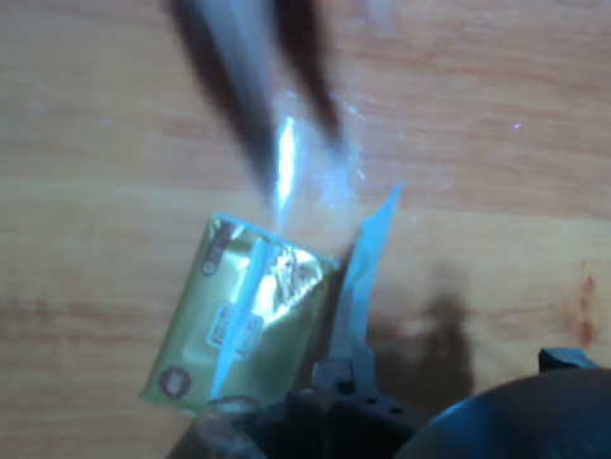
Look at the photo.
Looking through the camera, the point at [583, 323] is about 41.4 cm away.
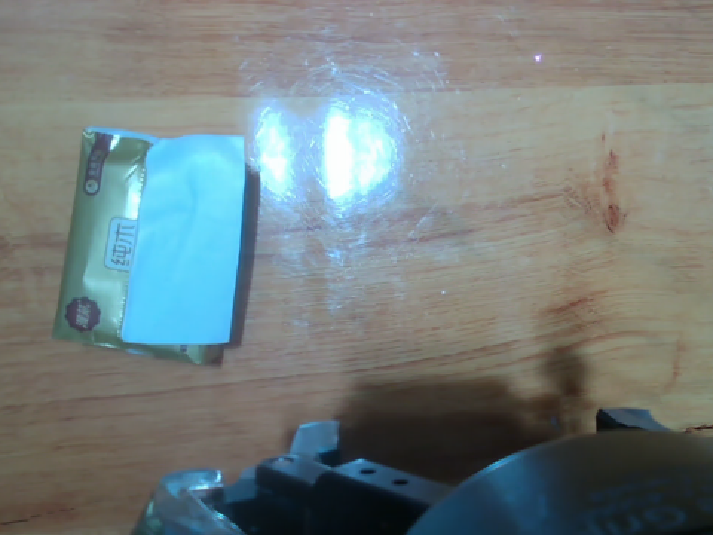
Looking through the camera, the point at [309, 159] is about 42.4 cm away.
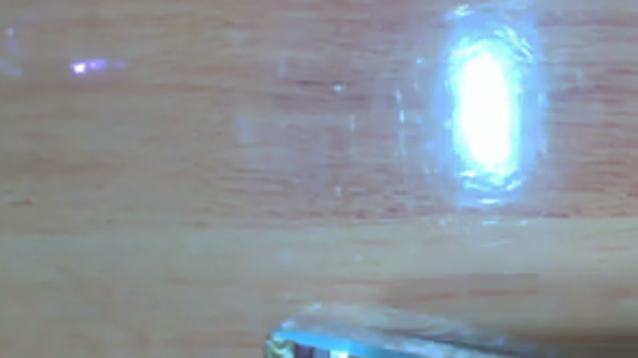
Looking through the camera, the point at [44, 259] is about 31.6 cm away.
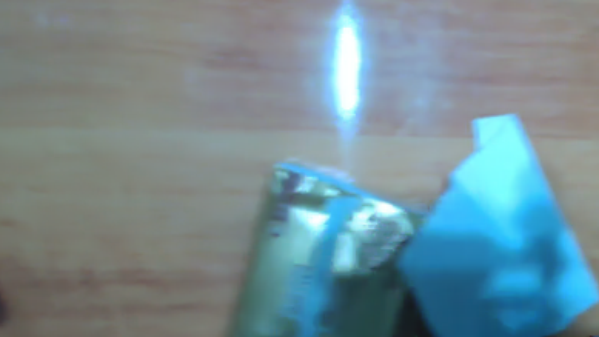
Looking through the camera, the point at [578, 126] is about 40.1 cm away.
